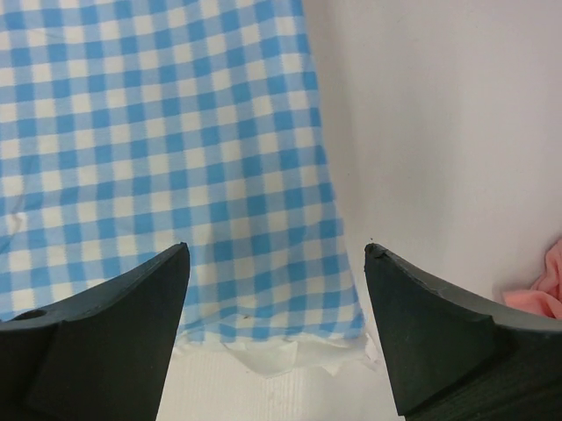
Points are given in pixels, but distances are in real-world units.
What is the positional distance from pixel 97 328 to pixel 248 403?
30.8 centimetres

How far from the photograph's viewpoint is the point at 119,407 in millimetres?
86

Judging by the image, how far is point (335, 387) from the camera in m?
0.34

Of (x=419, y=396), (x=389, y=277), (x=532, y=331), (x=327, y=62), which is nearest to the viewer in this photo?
(x=532, y=331)

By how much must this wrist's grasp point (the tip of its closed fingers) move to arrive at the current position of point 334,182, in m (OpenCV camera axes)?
(0.054, -0.045, 0.190)

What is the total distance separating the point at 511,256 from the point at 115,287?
0.39m

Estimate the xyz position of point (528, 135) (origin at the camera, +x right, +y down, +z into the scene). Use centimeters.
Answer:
(26.2, -8.1, 35.9)

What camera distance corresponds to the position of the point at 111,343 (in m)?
0.08

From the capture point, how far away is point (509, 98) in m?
0.36

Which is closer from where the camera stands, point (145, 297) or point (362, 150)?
point (145, 297)

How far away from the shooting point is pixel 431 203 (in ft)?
1.15

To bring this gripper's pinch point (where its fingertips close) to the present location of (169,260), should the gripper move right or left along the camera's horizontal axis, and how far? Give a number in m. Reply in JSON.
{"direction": "left", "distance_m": 0.038}

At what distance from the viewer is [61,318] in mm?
69

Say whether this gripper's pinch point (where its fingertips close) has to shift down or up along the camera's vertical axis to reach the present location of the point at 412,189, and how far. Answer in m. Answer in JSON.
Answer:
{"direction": "up", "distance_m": 0.039}

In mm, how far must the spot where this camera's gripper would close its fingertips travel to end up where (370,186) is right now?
218

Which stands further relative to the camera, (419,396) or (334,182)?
(334,182)

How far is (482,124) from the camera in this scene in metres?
0.35

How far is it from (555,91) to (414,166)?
178 mm

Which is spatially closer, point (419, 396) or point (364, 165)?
point (419, 396)

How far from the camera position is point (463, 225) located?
35.4 centimetres

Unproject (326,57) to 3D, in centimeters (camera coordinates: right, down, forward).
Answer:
(4.5, -15.2, 33.7)

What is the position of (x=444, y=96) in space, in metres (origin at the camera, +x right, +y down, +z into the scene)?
(0.168, -0.119, 0.350)

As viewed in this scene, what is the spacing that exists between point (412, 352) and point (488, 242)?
1.038 feet

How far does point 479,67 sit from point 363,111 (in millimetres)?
134

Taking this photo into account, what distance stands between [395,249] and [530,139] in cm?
18.9

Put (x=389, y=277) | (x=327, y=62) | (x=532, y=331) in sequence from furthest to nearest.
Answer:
(x=327, y=62) > (x=389, y=277) > (x=532, y=331)

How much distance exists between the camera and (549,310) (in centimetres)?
33.9
